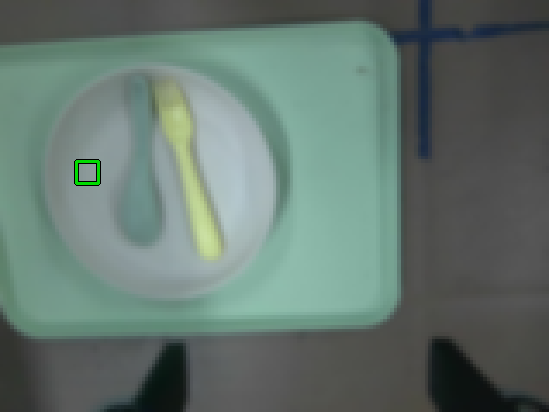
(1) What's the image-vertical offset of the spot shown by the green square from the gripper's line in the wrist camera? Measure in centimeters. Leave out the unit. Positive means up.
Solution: 6.9
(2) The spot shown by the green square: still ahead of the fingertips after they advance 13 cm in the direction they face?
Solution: yes
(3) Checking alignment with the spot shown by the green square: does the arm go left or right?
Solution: left
